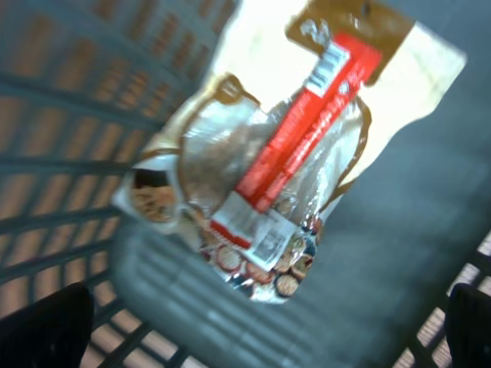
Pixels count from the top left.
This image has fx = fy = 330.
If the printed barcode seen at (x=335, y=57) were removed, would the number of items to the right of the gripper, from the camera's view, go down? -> Yes
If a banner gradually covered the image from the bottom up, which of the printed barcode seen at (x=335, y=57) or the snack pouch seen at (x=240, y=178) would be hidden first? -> The snack pouch
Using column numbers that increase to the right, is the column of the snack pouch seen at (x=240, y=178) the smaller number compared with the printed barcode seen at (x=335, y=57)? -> Yes
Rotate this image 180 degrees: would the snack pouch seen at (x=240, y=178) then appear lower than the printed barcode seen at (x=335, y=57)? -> No
